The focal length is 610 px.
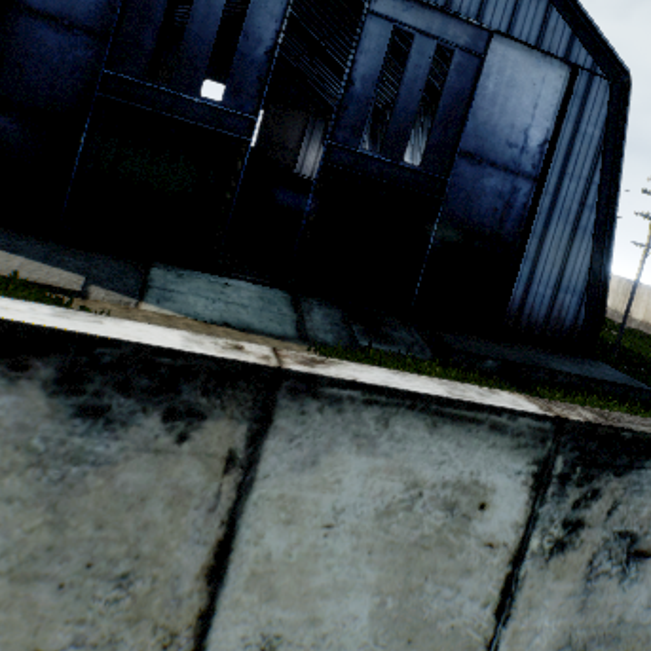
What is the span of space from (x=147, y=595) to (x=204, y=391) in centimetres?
72

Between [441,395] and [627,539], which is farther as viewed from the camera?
[627,539]

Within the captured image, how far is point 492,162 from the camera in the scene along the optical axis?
2085 cm

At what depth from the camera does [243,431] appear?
222 cm

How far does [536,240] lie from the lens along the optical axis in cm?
2221

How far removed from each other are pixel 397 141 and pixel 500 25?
5.63m

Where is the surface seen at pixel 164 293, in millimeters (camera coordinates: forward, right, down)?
(17206, -4341, -1028)

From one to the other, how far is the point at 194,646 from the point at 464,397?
129 centimetres

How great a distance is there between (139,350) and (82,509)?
1.79 feet

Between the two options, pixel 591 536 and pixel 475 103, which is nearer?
pixel 591 536

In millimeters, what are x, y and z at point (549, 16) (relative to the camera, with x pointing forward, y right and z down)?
(19721, 8098, -11148)

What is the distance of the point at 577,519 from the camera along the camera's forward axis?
2.71 meters

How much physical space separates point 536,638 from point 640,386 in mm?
21015

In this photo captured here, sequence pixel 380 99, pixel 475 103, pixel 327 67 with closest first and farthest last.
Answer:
1. pixel 475 103
2. pixel 380 99
3. pixel 327 67

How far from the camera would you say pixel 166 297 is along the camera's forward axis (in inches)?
672

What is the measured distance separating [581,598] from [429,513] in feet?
3.02

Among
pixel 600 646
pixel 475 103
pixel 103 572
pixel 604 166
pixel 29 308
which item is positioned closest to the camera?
pixel 29 308

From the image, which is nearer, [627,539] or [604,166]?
[627,539]

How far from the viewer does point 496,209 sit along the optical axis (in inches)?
844

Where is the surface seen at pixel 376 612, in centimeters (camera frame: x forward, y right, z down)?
(258, 22, 107)

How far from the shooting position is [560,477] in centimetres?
263

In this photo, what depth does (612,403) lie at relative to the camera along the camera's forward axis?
1868cm

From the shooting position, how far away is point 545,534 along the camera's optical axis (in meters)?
2.69
